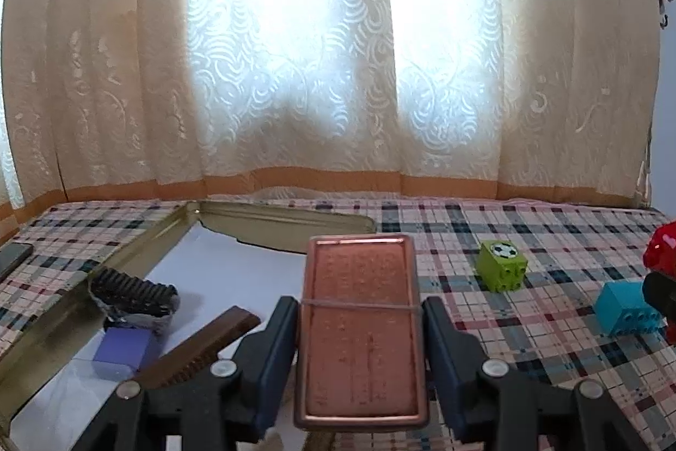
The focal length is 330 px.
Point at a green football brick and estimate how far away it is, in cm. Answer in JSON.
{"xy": [502, 262], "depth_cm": 26.2}
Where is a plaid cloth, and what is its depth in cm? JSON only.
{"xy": [532, 365], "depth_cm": 19.5}
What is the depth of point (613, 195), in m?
0.468
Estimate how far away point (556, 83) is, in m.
0.380
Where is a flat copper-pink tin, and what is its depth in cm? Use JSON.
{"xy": [361, 334], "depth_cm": 10.4}
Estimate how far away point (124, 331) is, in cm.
17.6
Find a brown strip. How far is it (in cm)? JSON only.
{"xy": [195, 349], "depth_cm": 16.7}
